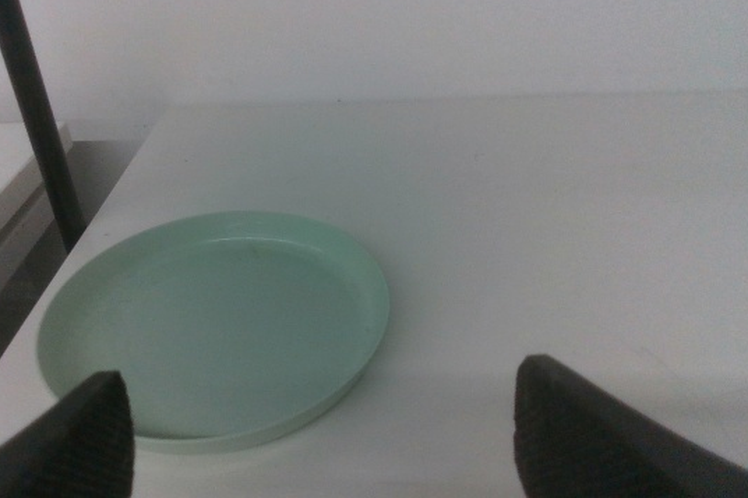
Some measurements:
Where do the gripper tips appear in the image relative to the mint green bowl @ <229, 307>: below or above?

below

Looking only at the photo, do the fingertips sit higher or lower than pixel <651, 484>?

higher

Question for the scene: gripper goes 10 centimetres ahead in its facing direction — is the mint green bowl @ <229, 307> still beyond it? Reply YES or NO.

YES

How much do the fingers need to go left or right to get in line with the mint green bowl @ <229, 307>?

0.049 metres to the left

